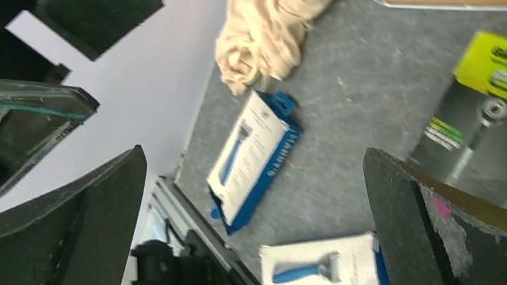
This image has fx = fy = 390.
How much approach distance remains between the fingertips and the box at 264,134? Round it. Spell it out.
Twenty-seven centimetres
